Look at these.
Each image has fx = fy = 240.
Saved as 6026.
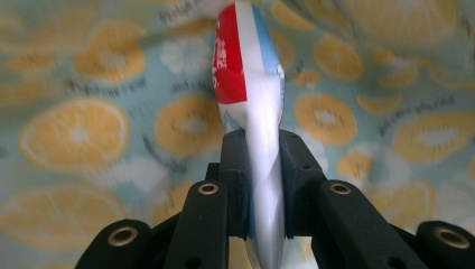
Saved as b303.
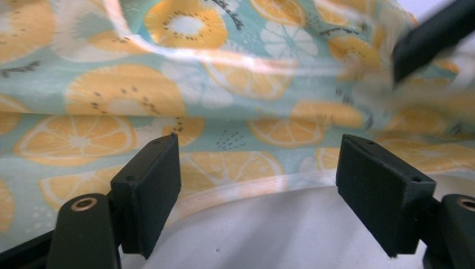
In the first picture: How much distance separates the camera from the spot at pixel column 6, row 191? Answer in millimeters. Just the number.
120

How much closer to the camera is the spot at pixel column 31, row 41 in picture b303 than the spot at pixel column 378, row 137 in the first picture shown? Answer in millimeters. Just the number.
53

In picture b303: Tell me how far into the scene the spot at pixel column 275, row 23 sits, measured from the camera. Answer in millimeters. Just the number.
180

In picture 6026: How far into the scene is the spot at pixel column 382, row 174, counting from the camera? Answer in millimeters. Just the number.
159

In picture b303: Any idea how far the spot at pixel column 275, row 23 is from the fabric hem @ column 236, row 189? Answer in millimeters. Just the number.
135

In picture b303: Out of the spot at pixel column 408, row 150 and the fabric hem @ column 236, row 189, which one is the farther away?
spot at pixel column 408, row 150

